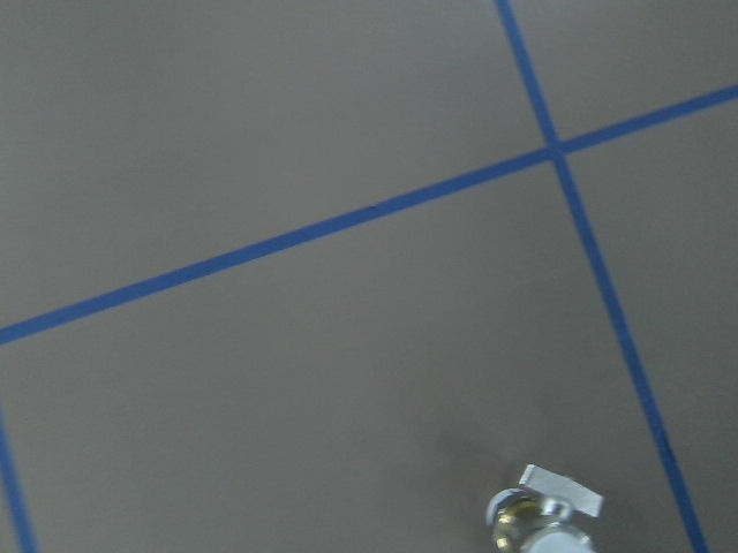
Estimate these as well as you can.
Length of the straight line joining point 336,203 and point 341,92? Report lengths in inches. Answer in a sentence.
Between point 336,203 and point 341,92, the distance is 3.1 inches.
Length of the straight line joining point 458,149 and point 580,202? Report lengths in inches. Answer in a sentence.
Between point 458,149 and point 580,202, the distance is 3.7 inches.
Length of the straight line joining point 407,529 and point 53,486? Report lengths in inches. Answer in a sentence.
Between point 407,529 and point 53,486, the distance is 9.2 inches.
